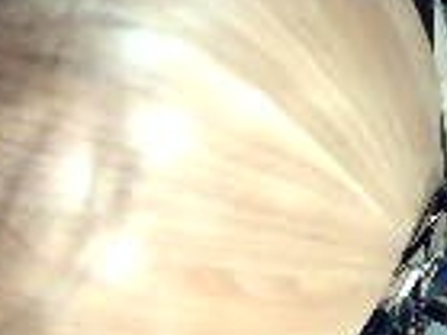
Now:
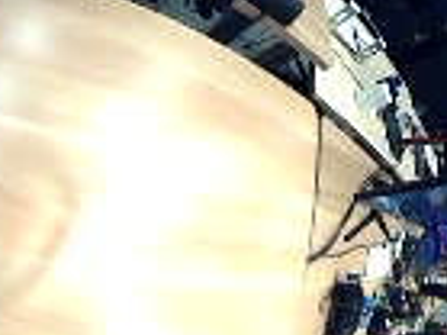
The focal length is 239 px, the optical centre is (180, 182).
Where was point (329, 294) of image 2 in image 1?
[368, 321]
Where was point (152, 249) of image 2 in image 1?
[214, 333]
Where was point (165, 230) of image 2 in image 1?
[253, 294]
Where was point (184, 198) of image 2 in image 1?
[308, 221]
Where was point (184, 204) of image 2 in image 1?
[304, 235]
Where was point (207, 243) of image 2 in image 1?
[307, 303]
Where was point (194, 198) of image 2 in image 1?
[322, 221]
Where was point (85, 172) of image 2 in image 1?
[44, 118]
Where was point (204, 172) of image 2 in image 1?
[350, 164]
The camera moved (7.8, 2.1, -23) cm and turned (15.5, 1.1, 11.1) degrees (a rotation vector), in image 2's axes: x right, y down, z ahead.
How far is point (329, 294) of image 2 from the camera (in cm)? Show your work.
Match in image 1: (368, 321)
Lens distortion: too large to triangulate
Depth by eye ≈ 56.7 cm
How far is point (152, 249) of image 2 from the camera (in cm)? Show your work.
Match in image 1: (214, 333)
Lens distortion: too large to triangulate
Depth by eye ≈ 33.0 cm
